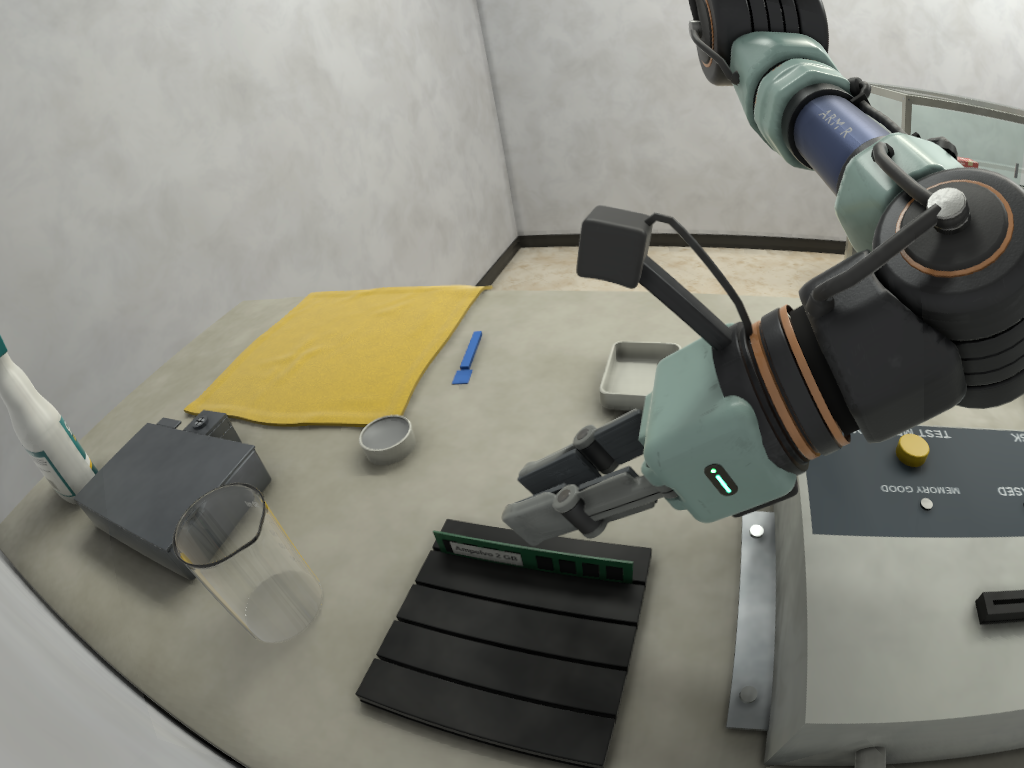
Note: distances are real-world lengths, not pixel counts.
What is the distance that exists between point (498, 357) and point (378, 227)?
55.24 inches

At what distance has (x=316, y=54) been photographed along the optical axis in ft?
4.40

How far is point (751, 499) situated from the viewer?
0.19 metres

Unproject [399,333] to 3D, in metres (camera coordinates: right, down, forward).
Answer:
(-0.142, -0.064, 0.650)

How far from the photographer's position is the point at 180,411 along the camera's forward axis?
59.7 cm

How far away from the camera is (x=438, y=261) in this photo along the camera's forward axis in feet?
7.29

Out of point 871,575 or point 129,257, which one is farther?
point 129,257

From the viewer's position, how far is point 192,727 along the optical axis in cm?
25.4

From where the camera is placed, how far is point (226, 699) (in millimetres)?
274

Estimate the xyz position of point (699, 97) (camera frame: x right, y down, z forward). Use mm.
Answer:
(962, -1469, 2300)

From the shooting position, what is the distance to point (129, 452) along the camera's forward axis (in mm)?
459

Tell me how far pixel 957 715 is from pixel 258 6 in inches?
69.70

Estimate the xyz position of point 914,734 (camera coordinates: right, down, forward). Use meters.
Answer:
(0.182, 0.159, 0.149)

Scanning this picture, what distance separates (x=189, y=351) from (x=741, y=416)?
33.25 inches

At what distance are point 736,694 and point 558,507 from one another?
0.506ft

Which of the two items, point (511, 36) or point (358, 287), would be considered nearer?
point (358, 287)

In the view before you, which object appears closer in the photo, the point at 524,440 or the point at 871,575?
the point at 871,575

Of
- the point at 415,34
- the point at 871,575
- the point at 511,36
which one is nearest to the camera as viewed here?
the point at 871,575

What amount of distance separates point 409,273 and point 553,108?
1363 millimetres

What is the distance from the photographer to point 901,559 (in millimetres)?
207

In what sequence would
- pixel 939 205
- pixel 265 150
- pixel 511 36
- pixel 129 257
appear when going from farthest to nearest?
pixel 511 36 → pixel 265 150 → pixel 129 257 → pixel 939 205

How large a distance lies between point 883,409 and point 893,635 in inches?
4.71

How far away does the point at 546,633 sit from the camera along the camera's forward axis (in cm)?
28.8
